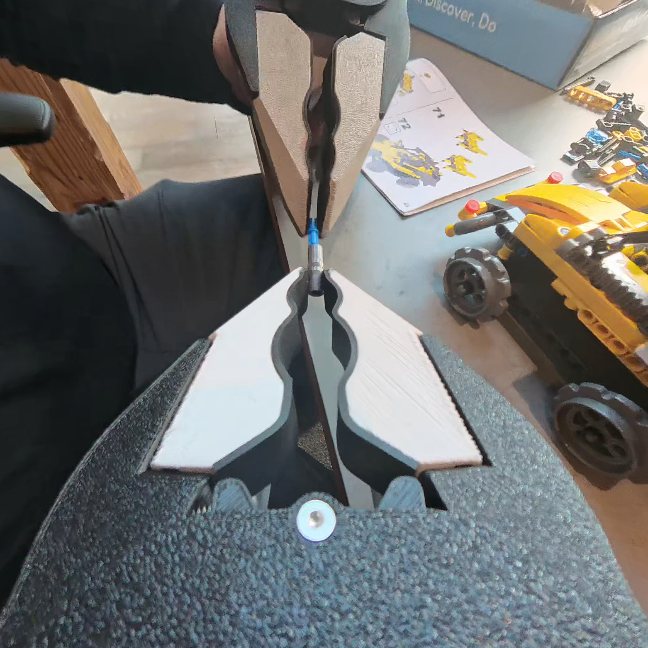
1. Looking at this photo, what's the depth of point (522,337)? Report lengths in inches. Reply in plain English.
In camera coordinates, point (522,337) has a depth of 7.2 in.
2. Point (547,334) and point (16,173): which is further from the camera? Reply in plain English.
Measured from the camera, the farther of point (547,334) and point (16,173) is point (16,173).
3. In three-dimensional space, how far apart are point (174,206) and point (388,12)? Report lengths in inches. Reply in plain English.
Taking depth into account, point (174,206) and point (388,12) are 11.5 in apart.
